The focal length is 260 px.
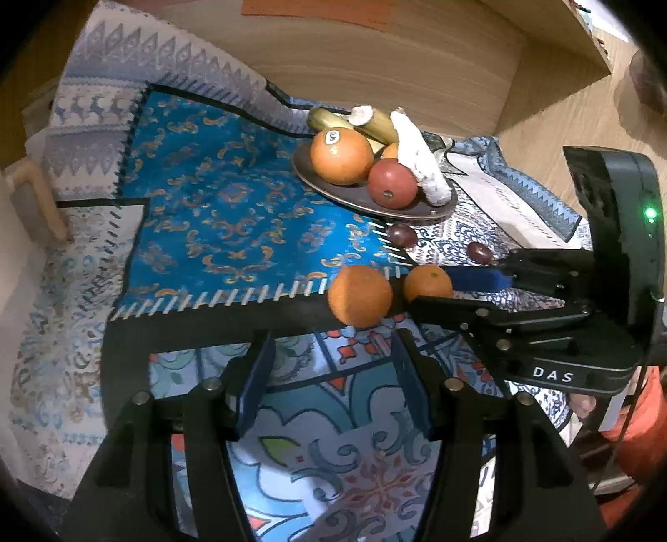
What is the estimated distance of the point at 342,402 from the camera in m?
0.114

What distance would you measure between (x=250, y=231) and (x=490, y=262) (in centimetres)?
21.8

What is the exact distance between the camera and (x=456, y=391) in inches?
2.70

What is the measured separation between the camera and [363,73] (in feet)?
0.988

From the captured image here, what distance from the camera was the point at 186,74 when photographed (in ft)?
0.472

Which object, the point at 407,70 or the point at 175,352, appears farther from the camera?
the point at 407,70

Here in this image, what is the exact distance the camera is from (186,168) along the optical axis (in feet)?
0.716

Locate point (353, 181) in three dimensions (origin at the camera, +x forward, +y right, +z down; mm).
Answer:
(246, 20, -87)

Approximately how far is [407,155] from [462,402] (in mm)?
203

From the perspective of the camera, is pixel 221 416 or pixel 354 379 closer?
pixel 221 416

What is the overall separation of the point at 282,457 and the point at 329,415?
3.1 cm

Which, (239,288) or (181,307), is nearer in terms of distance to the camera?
(181,307)

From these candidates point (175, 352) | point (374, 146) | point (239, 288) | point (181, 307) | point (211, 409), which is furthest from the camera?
point (374, 146)

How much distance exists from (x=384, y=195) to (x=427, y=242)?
5.9 cm

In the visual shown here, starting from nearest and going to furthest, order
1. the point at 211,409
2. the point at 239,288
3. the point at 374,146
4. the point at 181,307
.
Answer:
the point at 211,409, the point at 181,307, the point at 239,288, the point at 374,146

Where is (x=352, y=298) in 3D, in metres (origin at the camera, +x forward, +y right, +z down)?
(0.135, 0.010, 0.016)

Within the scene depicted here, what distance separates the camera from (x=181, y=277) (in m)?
0.152

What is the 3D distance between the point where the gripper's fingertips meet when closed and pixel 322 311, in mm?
26

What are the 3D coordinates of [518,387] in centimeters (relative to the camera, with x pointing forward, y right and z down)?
(12.4, 12.3, 7.9)

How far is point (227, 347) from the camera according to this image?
0.399 ft

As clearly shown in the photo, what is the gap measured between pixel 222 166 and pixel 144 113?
0.112 m

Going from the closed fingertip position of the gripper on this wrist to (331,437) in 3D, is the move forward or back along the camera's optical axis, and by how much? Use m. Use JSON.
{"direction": "back", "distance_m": 0.030}

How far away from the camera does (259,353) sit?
94 millimetres

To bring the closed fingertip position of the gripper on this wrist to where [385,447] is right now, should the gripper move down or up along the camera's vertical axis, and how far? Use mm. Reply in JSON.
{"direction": "down", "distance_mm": 52}

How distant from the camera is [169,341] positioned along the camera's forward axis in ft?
0.375

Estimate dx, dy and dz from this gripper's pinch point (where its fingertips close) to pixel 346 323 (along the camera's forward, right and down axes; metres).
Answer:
(0.012, 0.007, -0.004)

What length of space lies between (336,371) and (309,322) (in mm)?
34
